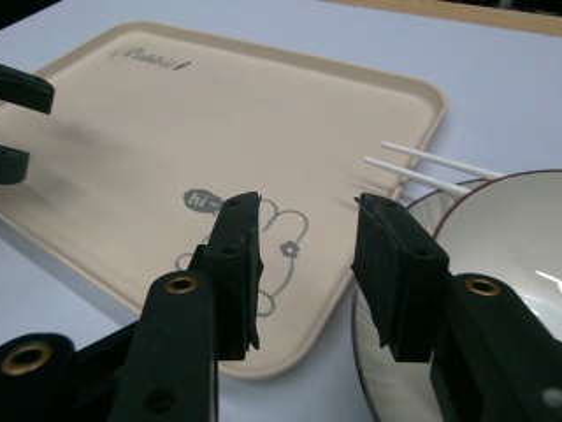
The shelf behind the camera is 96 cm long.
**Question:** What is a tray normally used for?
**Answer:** A tray is normally used for carrying or serving food and drinks.

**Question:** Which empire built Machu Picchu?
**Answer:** The Inca Empire

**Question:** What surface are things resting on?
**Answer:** They are resting on a pale, bluish-white tabletop.

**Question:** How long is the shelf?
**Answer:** The shelf is 96 cm long.

**Question:** When you look at this photo, can you tell me which of the two, the chopsticks at pixel (441, 159) or the spot at pixel (540, 240), is positioned farther away from the camera that took it?
**Answer:** The chopsticks at pixel (441, 159)

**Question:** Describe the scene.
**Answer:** A beige tray with a grey rabbit drawing lies on a pale surface, with whitish dishes to its right. Two thin white sticks extend from the dishes over the tray's edge. Dark gripper parts fill much of the foreground.

**Question:** what depth is the spot at pixel (99, 76) at
A rough figure will do.
**Answer:** 39 cm

